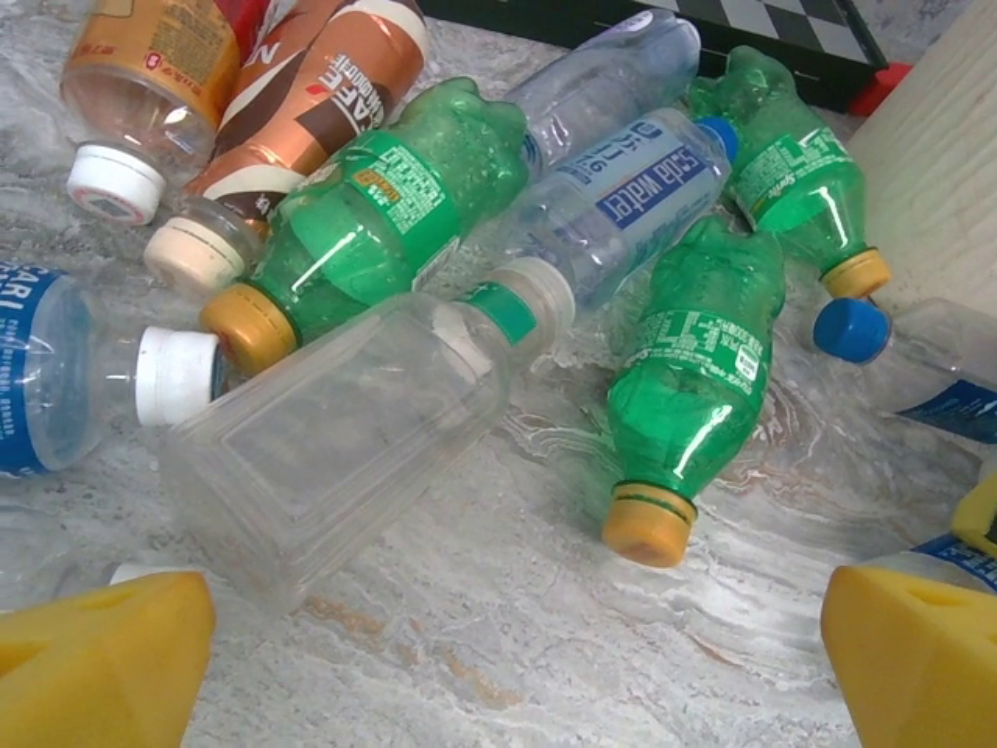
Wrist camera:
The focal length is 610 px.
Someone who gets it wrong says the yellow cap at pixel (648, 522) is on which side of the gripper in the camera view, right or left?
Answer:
left
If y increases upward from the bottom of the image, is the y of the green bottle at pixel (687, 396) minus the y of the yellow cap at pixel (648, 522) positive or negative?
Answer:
positive
